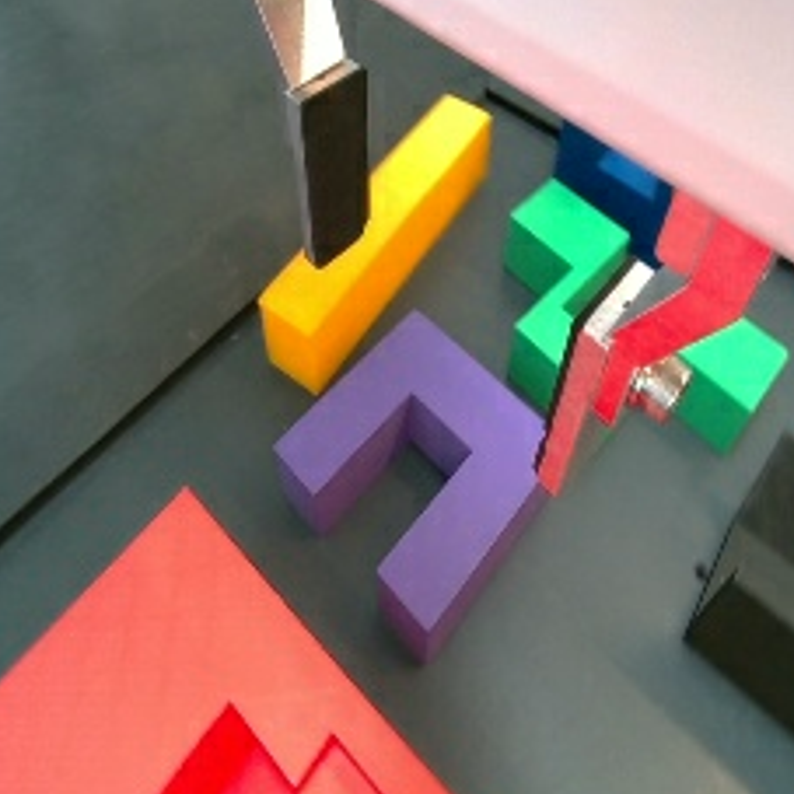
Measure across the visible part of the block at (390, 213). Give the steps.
Actual span ≈ 19.8 cm
Edge pixels: (274, 365), (472, 107)
Span in the image = sqrt((472 - 274)^2 + (365 - 107)^2) = 325 px
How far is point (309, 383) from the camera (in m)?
0.309
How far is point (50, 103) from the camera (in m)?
0.273
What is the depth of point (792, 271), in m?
0.366
